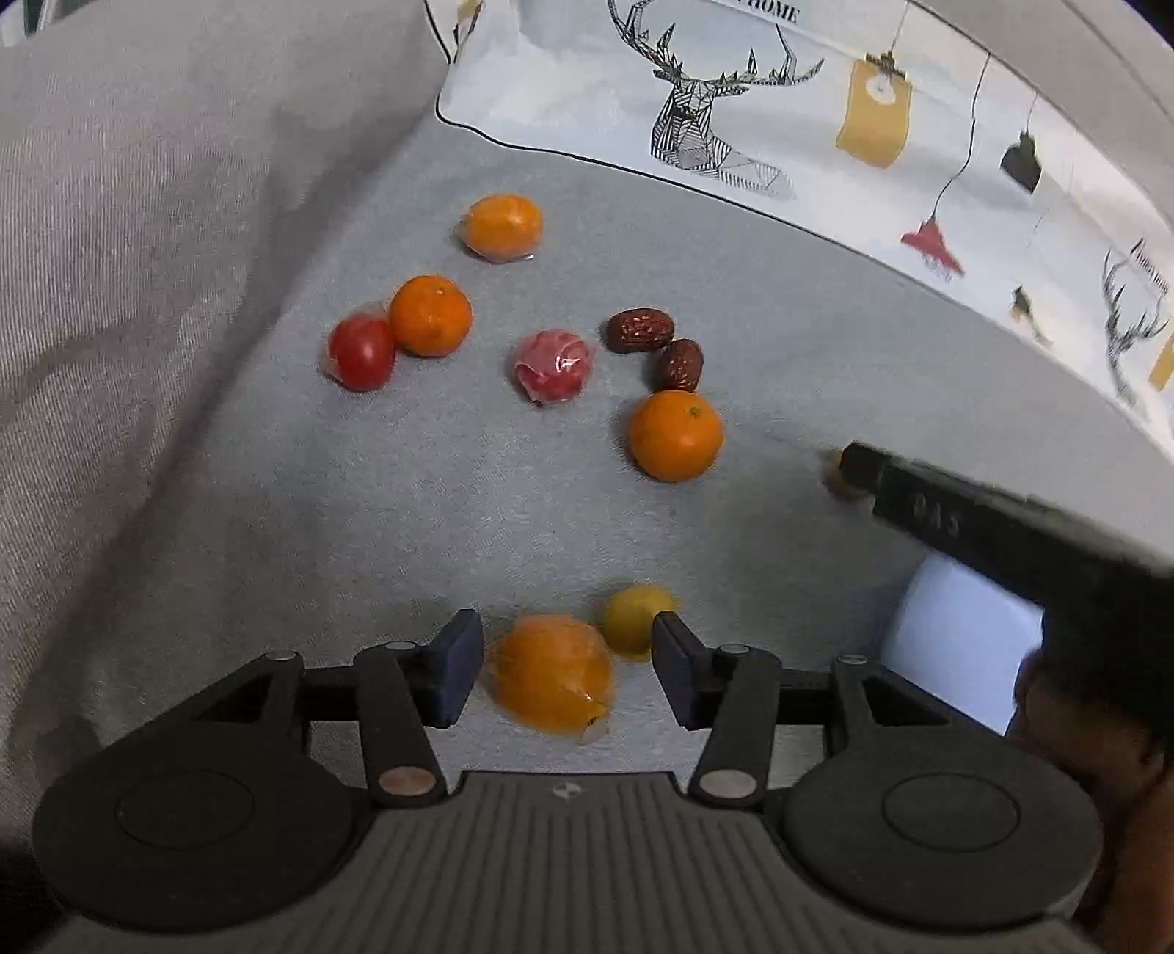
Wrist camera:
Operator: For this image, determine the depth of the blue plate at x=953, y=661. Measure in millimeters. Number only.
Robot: 217
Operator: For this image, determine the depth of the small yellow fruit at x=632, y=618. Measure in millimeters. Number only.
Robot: 184
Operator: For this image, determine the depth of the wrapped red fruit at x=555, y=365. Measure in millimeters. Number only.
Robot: 225
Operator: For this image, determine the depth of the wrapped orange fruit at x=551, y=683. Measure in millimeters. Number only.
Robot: 137
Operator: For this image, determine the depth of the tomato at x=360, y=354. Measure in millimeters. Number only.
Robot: 217
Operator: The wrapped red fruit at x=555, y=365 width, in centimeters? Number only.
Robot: 3
